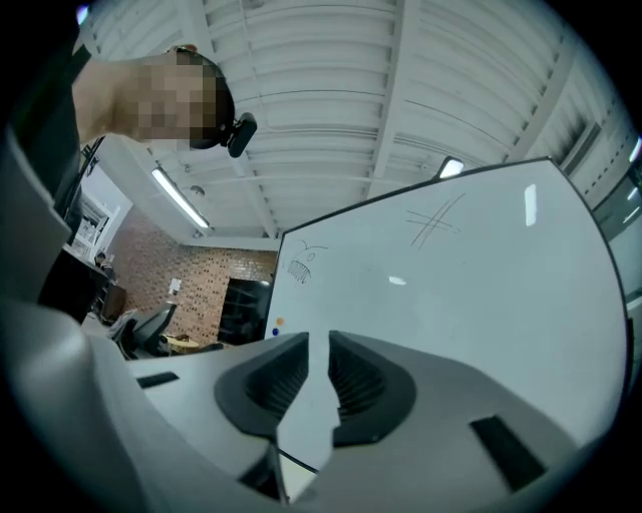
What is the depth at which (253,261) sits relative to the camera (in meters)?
2.42

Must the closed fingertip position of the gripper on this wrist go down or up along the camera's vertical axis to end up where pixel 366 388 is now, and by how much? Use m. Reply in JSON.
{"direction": "down", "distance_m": 0.021}

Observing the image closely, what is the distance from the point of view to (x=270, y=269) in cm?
234.9

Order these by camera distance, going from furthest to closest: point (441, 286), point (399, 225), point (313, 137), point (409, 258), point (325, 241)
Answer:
1. point (313, 137)
2. point (325, 241)
3. point (399, 225)
4. point (409, 258)
5. point (441, 286)

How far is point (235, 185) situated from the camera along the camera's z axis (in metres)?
1.80

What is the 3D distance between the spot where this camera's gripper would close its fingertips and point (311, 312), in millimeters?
377

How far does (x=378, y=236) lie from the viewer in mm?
438

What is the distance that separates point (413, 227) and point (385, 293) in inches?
7.83

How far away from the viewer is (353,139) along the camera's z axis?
4.090ft

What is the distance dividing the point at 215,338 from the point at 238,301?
1.21 meters

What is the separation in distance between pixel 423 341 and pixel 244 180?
1969 millimetres

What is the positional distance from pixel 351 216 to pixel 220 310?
8.353 ft

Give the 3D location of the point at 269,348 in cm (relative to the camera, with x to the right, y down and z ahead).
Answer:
(-3.1, 5.6, 7.9)

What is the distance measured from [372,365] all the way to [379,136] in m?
1.63

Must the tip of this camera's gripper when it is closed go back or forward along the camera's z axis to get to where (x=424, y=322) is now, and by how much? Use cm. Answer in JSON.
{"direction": "forward", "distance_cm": 17.5}

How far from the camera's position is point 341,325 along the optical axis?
389 mm

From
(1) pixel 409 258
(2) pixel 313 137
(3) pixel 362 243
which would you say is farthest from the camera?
(2) pixel 313 137

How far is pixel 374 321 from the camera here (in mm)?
347

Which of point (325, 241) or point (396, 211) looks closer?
point (396, 211)

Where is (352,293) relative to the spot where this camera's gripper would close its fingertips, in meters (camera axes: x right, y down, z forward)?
(0.095, 0.057, 0.305)

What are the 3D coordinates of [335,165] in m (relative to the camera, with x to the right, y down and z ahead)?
(0.157, -0.971, 1.521)

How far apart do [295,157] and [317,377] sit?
1.79 metres

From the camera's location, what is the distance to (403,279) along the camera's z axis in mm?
348

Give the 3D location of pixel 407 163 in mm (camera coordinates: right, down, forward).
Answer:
(951, -994, 1387)

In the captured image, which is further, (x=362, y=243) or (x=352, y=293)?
(x=362, y=243)

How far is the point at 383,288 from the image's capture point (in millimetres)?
369

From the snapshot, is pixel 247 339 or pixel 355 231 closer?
pixel 355 231
